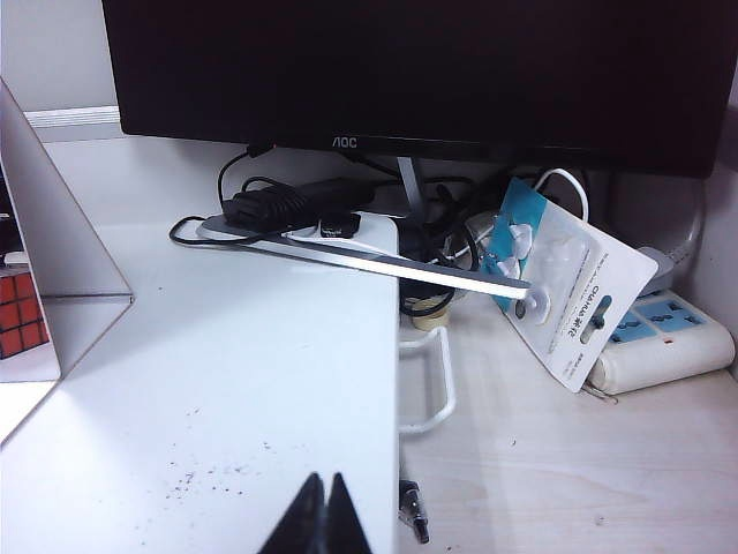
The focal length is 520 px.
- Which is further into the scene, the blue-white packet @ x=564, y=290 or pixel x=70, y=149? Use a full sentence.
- Between the blue-white packet @ x=564, y=290 and pixel x=70, y=149, the object deeper in the scene is pixel x=70, y=149.
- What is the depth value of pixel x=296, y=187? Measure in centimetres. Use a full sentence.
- Along the camera's viewing axis, pixel x=296, y=187 is 53.3 centimeters out.
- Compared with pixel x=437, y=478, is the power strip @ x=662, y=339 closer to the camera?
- no
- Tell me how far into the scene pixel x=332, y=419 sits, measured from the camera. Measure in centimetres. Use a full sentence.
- Looking through the camera, pixel x=332, y=419 is about 27.3 centimeters away.
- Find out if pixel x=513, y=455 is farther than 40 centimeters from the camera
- no
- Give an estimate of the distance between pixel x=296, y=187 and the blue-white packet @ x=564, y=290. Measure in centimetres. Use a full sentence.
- The estimated distance from the blue-white packet @ x=564, y=290 to pixel x=296, y=187 is 28.5 centimeters.
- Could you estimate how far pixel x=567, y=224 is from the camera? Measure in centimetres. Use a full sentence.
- From the viewpoint of this photo, pixel x=567, y=224 is 38.2 centimeters away.
